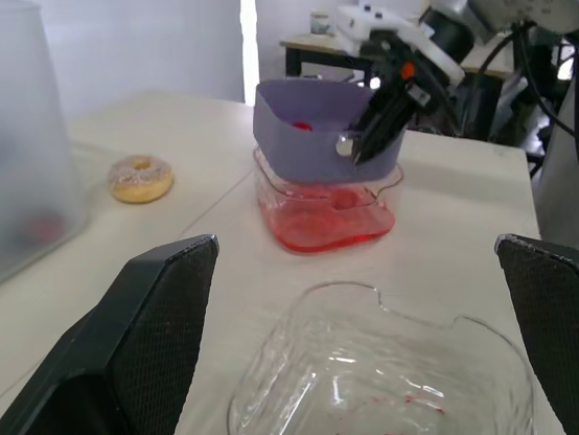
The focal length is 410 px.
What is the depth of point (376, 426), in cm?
27.7
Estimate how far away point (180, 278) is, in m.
0.077
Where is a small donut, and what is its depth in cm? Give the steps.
Pixel: (142, 178)
Opposite edges: (108, 179), (172, 179)
Size in the image = 172 - 108 = 64 px
Real size ≈ 7.6 cm
Depth = focal length * real size / size in the image = 410 * 7.6 / 64 = 48.7 cm
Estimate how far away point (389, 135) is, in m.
0.362
